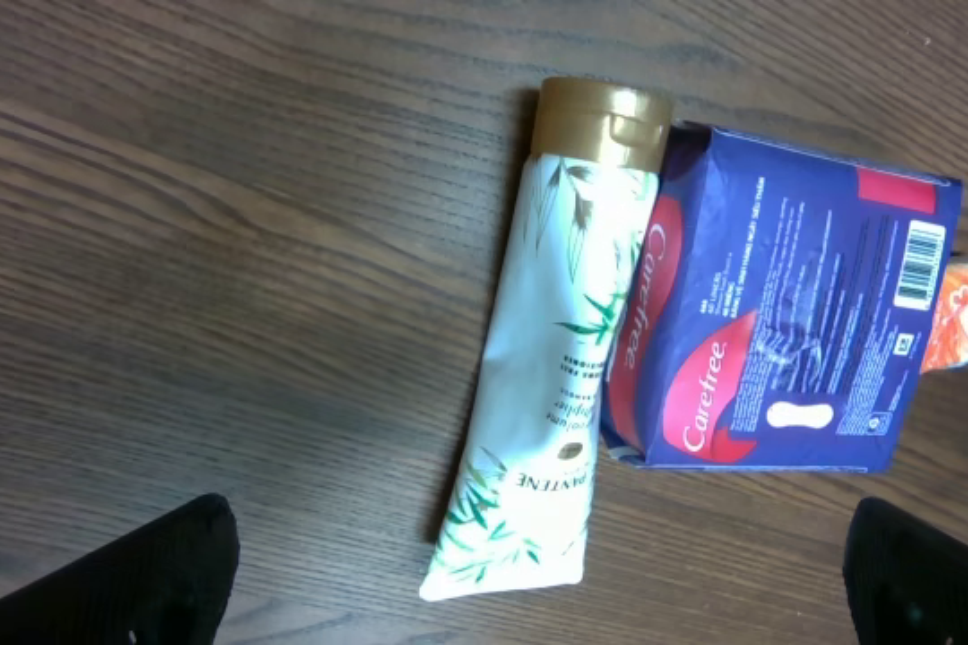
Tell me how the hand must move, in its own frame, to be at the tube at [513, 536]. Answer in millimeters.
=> left: 7, then down: 105, then forward: 99
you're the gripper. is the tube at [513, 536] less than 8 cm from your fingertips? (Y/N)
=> N
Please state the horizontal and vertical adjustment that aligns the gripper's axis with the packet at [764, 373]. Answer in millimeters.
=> right: 84, then down: 36
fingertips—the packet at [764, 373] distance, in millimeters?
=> 143
